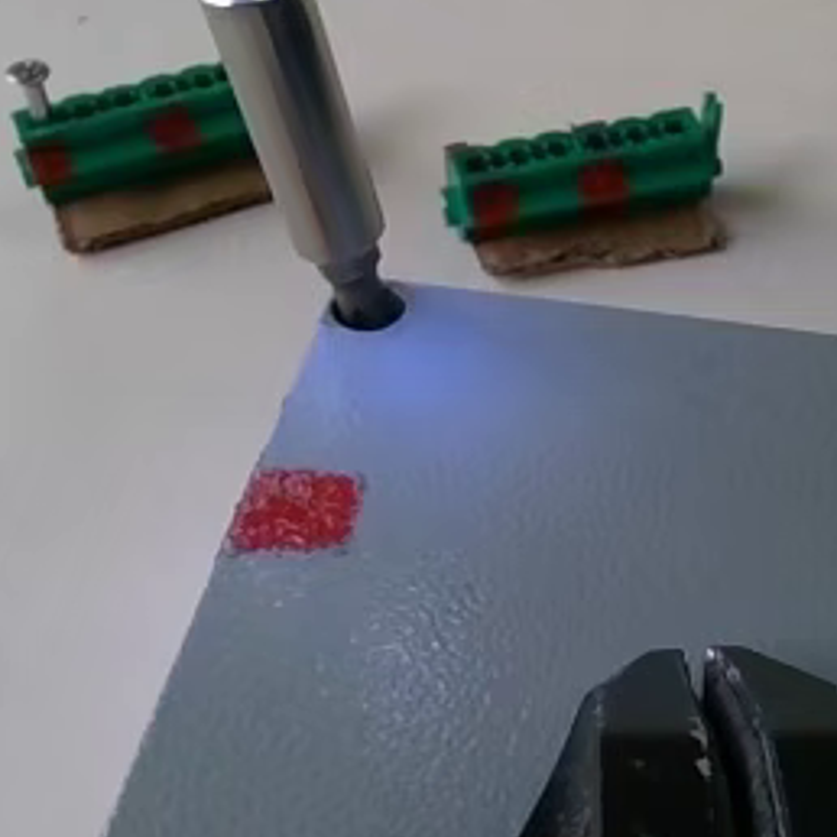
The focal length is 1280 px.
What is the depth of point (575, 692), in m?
0.106
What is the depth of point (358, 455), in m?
0.121
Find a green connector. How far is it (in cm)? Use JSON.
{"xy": [540, 180], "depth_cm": 20.6}
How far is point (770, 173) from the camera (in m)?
0.228
